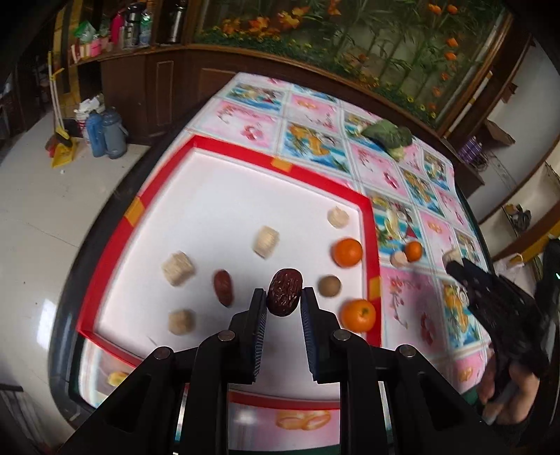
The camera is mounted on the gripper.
Give a pixel on a dark red date, and its distance along the optical axis in cm. If something is missing from the image, reply absent. -> [284, 292], 11.4 cm
What's the distance from my viewpoint to the green broccoli at [387, 135] (cm)? Digits only. If something is missing from the image, reply absent. -> 44.3
